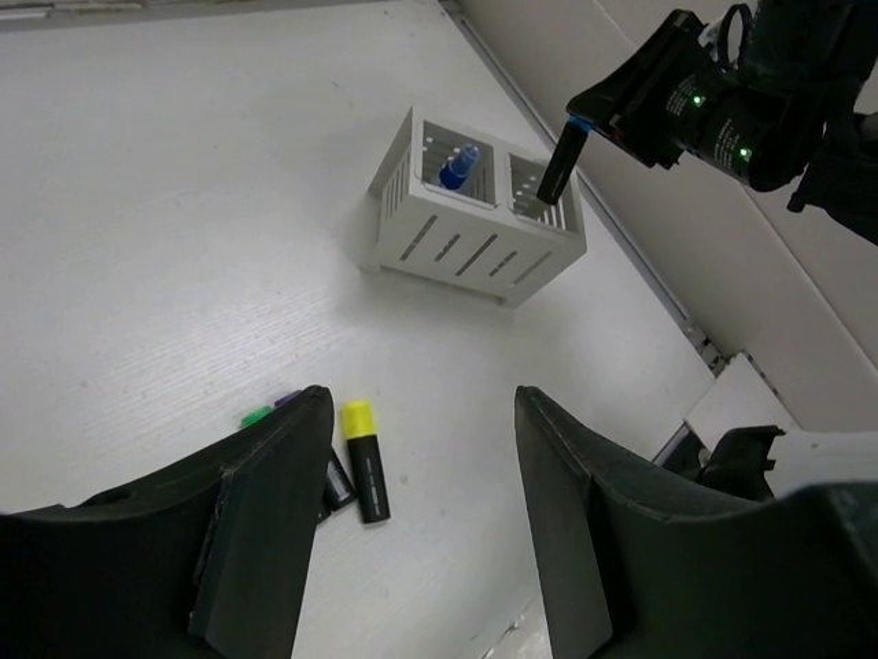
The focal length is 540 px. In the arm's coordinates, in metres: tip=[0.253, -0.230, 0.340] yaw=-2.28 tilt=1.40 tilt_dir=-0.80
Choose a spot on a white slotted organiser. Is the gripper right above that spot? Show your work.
White slotted organiser: pixel (486, 236)
Where the gripper would land: (252, 539)
Offset right in the picture ≈ 0.154 m
Offset up in the picture ≈ 0.260 m
Picture right, in the arm's axes = (cos(yaw), sin(yaw)) = (cos(-2.28), sin(-2.28)) = (-0.651, -0.759)
Picture up, in the arm's axes = (-sin(yaw), cos(yaw)) = (0.759, -0.651)
Move = offset right · picture right + offset up · picture up = 0.154 · (-0.651, -0.759) + 0.260 · (0.759, -0.651) = (0.097, -0.286) m
New position = tip + move = (0.253, -0.230) + (0.097, -0.286) = (0.350, -0.516) m
Length of the move = √(0.097² + (-0.286)²) = 0.302 m
Lined up (within 0.02 m)? 0.302 ≥ 0.02, so no
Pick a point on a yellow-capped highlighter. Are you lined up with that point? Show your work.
Yellow-capped highlighter: pixel (358, 426)
Where the gripper would land: (252, 539)
Offset right in the picture ≈ 0.073 m
Offset up in the picture ≈ 0.095 m
Picture right, in the arm's axes = (cos(yaw), sin(yaw)) = (cos(-2.28), sin(-2.28)) = (-0.651, -0.759)
Picture up, in the arm's axes = (-sin(yaw), cos(yaw)) = (0.759, -0.651)
Move = offset right · picture right + offset up · picture up = 0.073 · (-0.651, -0.759) + 0.095 · (0.759, -0.651) = (0.025, -0.117) m
New position = tip + move = (0.253, -0.230) + (0.025, -0.117) = (0.278, -0.347) m
Length of the move = √(0.025² + (-0.117)²) = 0.120 m
Lined up (within 0.02 m)? 0.120 ≥ 0.02, so no
